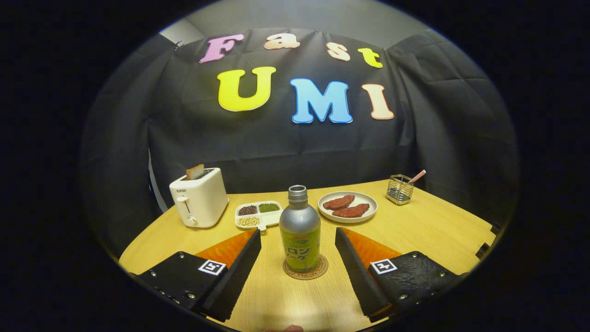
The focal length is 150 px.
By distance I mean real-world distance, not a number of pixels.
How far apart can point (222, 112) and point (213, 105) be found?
77mm

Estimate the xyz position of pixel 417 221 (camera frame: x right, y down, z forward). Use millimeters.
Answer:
(363, 172, 332)

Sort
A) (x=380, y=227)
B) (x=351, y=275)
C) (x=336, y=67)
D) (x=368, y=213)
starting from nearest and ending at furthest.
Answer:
(x=351, y=275)
(x=380, y=227)
(x=368, y=213)
(x=336, y=67)

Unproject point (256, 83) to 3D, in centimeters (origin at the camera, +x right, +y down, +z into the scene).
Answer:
(-22.3, -52.2, 62.9)

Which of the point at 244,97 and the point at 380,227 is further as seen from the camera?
the point at 244,97

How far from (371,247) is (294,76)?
2.878 ft

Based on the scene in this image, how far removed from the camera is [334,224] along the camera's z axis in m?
0.391

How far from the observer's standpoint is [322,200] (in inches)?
19.89

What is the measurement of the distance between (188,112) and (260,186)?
23.51 inches

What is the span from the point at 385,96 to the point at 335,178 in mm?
751

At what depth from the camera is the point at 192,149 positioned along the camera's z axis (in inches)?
24.05

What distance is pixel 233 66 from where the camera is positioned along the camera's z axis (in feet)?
1.888

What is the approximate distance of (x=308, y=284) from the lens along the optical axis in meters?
0.200

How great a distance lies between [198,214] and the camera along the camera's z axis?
0.331m

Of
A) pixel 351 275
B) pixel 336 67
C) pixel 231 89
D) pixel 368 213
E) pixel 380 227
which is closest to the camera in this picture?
pixel 351 275

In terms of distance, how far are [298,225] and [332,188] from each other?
51.3cm

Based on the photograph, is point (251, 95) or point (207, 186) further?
point (251, 95)

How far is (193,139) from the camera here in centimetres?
60.2

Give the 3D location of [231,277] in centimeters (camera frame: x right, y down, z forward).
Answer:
(-4.1, 7.2, 6.1)

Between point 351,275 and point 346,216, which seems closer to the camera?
point 351,275

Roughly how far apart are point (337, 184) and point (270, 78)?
74.7 cm

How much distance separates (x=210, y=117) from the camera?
1.979 feet

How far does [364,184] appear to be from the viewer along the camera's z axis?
0.675 m
